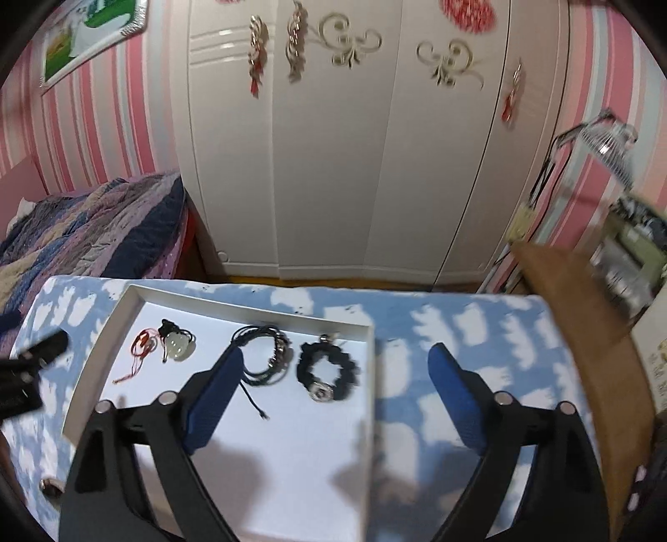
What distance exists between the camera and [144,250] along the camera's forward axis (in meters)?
0.697

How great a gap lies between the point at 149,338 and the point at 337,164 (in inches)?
31.77

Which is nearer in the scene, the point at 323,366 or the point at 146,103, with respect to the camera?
the point at 323,366

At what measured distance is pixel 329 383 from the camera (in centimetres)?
25.2

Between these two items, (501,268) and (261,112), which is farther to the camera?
(501,268)

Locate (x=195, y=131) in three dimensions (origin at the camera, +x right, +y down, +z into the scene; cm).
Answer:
(-50.4, -51.7, 72.4)

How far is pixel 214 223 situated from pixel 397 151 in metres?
0.799

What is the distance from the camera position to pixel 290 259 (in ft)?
3.857

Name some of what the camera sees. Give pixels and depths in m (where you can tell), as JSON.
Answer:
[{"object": "metal clasp", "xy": [321, 392], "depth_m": 0.235}, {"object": "pale green jade pendant", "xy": [178, 347], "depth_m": 0.247}, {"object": "shallow white tray", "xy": [125, 309], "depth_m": 0.255}, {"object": "red cord charm", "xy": [141, 345]}, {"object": "black leather cord bracelet", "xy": [267, 355]}, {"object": "wooden desk", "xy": [584, 313]}]

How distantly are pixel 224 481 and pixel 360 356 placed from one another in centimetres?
20.2

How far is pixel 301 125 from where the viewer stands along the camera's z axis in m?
0.754

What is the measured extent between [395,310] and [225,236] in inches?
37.69

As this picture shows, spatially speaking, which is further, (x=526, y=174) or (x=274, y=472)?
(x=526, y=174)

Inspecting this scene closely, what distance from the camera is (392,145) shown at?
2.639 feet

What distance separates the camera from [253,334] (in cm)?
27.7

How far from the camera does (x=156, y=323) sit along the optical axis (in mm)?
272

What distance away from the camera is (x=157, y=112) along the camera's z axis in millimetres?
1044

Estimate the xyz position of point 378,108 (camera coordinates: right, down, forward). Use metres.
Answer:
(0.147, -0.550, 0.711)
